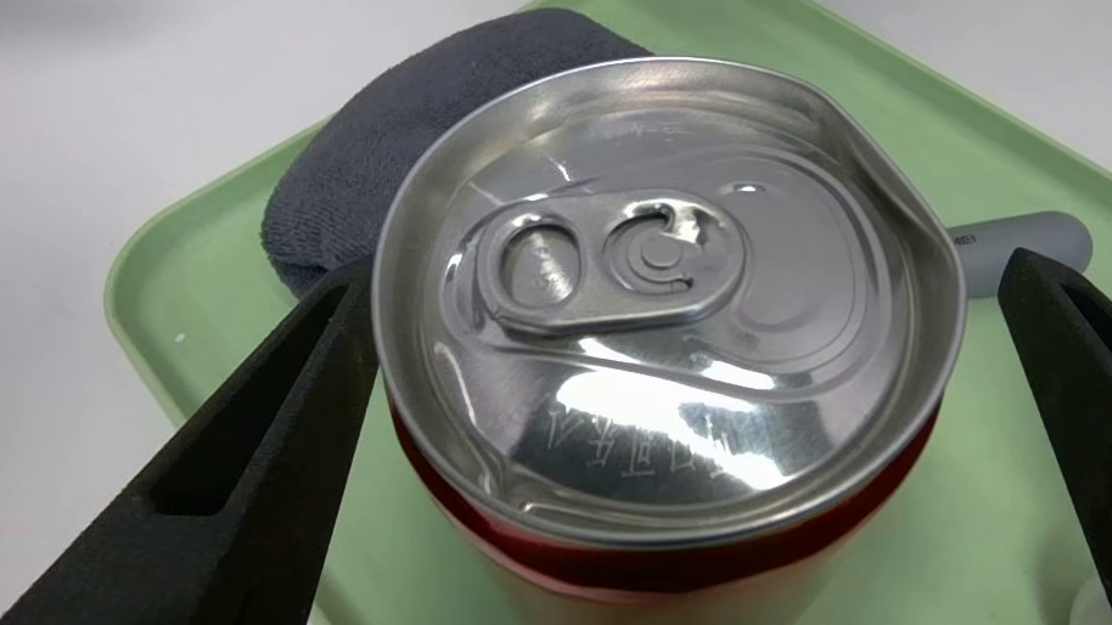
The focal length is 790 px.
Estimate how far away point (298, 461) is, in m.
0.09
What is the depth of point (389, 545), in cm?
20.8
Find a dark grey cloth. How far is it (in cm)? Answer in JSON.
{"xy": [331, 198], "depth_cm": 21.8}
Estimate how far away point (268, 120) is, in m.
0.30
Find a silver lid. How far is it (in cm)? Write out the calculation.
Location: (672, 302)
Edge pixels: (375, 302), (964, 302)
Span in pixels = 964 - 375 = 589 px
Real span ≈ 6.7 cm
Distance = focal length × real span / span in pixels = 790 × 6.7 / 589 = 9.0 cm
